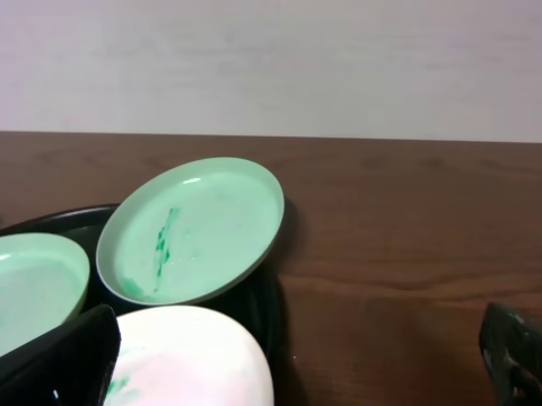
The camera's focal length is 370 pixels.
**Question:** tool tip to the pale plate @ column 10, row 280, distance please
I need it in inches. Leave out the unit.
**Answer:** 14.2

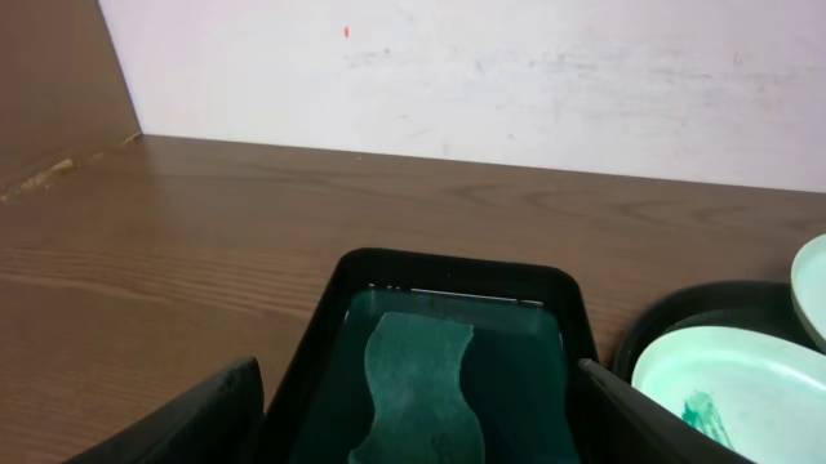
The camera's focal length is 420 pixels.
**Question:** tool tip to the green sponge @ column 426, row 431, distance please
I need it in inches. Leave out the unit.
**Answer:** 5.9

